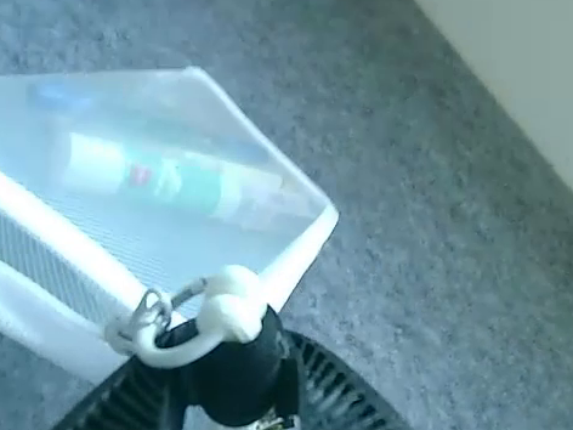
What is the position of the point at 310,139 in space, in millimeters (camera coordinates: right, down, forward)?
(15, -48, 349)

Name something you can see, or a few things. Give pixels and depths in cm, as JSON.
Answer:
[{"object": "white-and-green stick", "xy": [175, 177], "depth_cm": 26.7}]

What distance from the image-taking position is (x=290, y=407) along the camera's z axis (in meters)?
0.103

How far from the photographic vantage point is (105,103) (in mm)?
276

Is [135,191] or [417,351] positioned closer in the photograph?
[135,191]

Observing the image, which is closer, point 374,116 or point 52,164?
point 52,164

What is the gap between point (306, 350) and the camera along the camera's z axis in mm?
111

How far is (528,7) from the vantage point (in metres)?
0.431

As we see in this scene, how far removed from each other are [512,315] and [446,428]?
0.321 ft

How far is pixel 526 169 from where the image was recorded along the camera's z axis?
1.420 ft

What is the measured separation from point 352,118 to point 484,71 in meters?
0.160

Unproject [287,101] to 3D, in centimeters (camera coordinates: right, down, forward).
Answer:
(0.0, -7.3, 35.7)

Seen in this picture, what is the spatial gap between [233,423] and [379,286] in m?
0.217

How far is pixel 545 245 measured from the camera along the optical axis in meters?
0.395

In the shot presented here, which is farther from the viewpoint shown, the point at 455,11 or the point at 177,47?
the point at 455,11

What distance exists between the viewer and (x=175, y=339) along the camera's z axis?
106 millimetres

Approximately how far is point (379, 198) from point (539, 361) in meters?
0.138

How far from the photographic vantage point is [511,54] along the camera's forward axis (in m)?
0.450
